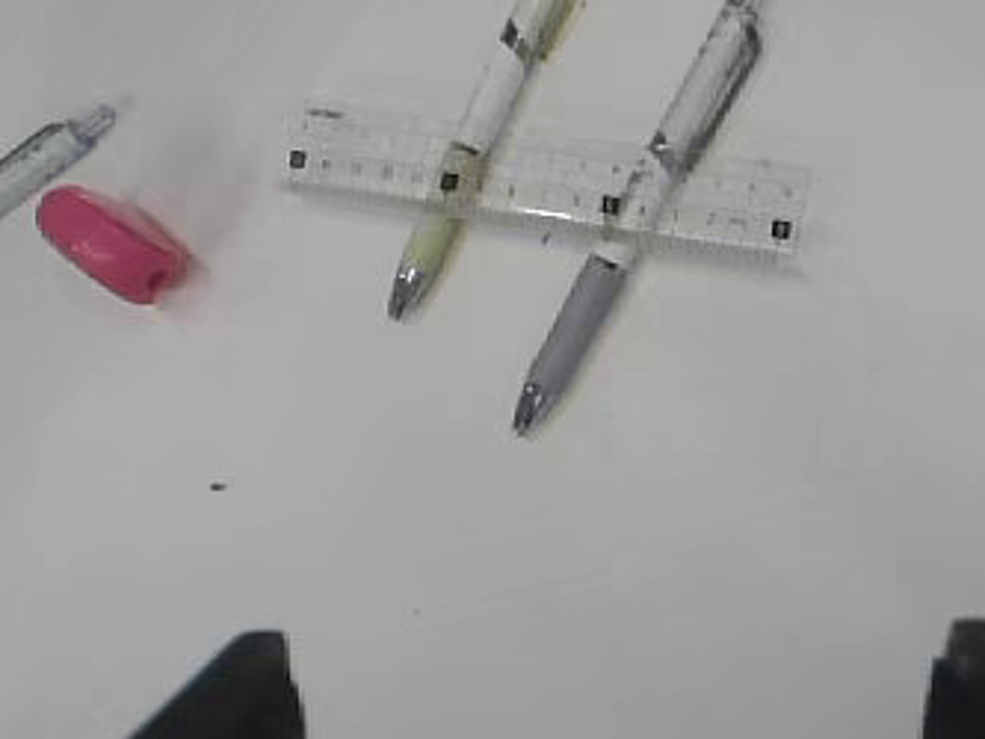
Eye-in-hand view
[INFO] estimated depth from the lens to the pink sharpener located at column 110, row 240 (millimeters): 427
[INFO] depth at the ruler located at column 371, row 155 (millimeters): 435
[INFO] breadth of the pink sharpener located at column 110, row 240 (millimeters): 25
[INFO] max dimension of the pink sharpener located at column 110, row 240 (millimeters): 44
